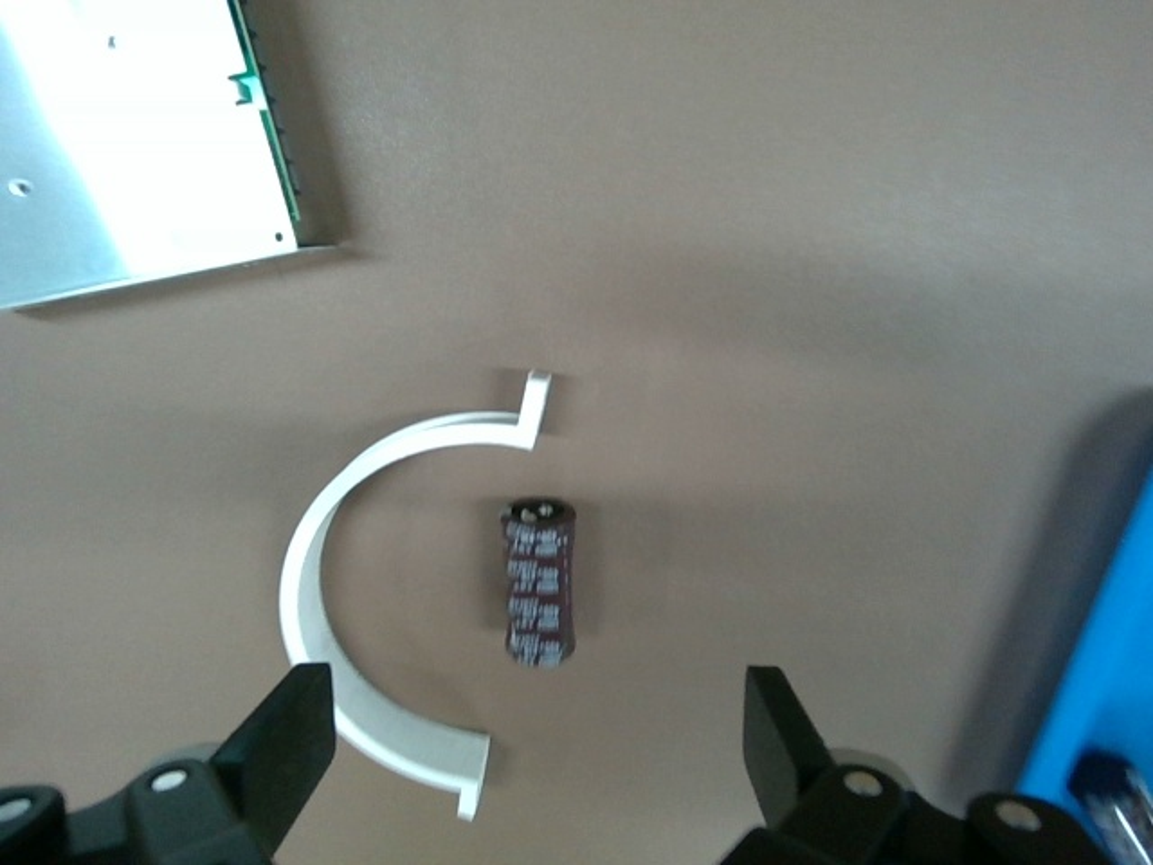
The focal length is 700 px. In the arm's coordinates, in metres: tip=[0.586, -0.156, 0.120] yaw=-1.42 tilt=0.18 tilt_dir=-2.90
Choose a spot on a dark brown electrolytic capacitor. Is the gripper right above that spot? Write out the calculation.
Dark brown electrolytic capacitor: at (537, 527)
Spot straight below the gripper: (549, 535)
Error right in the image ≈ -0.004 m
Error up in the image ≈ 0.004 m
Image right, in the arm's axes = (cos(yaw), sin(yaw)) = (cos(-1.42), sin(-1.42)) = (0.150, -0.989)
Image up, in the arm's axes = (-sin(yaw), cos(yaw)) = (0.989, 0.150)
Move = error right × image right + error up × image up = -0.004 × (0.150, -0.989) + 0.004 × (0.989, 0.150) = (0.003, 0.005) m
Goal = tip + move = (0.586, -0.156) + (0.003, 0.005) = (0.589, -0.151) m
Distance to move = √(0.003² + 0.005²) = 0.006 m
Lined up (within 0.02 m)? 0.006 < 0.02, so yes
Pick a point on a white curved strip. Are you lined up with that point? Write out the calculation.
White curved strip: at (438, 755)
Spot straight below the gripper: (549, 535)
Error right in the image ≈ -0.053 m
Error up in the image ≈ -0.108 m
Image right, in the arm's axes = (cos(yaw), sin(yaw)) = (cos(-1.42), sin(-1.42)) = (0.150, -0.989)
Image up, in the arm's axes = (-sin(yaw), cos(yaw)) = (0.989, 0.150)
Move = error right × image right + error up × image up = -0.053 × (0.150, -0.989) + (-0.108) × (0.989, 0.150) = (-0.115, 0.036) m
Goal = tip + move = (0.586, -0.156) + (-0.115, 0.036) = (0.471, -0.120) m
Distance to move = √((-0.115)² + 0.036²) = 0.121 m
Lined up (within 0.02 m)? 0.121 ≥ 0.02, so no
